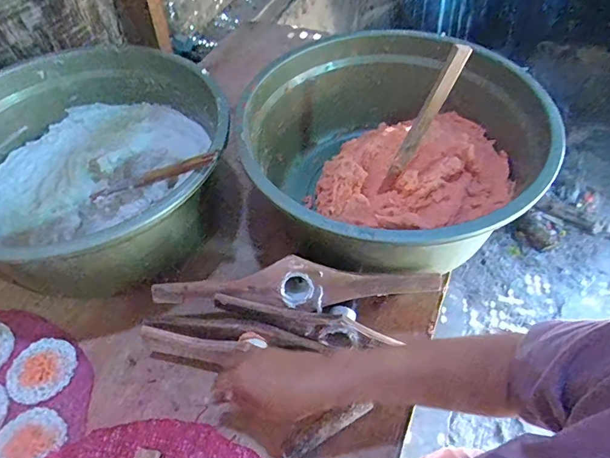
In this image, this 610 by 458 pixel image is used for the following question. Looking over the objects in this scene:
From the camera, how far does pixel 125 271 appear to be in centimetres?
60.0

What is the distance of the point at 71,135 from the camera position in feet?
2.349

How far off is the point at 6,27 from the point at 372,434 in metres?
0.879

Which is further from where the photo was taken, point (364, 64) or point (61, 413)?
point (364, 64)

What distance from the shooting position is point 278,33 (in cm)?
104.6

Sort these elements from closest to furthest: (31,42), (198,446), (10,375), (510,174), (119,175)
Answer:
(198,446) → (10,375) → (510,174) → (119,175) → (31,42)

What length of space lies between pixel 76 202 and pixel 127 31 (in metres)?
0.526

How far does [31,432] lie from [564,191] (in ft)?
7.227

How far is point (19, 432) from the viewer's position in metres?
0.500

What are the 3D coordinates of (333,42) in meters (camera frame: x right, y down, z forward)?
(0.045, -0.294, 0.689)

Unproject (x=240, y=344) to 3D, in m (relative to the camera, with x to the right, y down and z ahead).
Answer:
(-0.075, 0.135, 0.501)

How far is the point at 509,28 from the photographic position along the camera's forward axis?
5.343 feet

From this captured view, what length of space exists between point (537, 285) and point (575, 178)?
0.648 meters

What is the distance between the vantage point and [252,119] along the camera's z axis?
1.995 ft

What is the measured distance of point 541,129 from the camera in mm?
589

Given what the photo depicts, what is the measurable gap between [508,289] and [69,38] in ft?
5.253

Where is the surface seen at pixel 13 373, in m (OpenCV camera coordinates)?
(-0.367, 0.182, 0.548)

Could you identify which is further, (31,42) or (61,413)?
(31,42)

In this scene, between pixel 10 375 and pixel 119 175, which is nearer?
pixel 10 375

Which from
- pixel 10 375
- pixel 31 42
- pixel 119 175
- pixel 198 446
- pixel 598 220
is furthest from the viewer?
pixel 598 220

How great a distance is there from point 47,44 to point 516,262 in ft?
5.548

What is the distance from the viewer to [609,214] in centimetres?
180.2

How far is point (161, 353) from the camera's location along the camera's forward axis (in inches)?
22.13
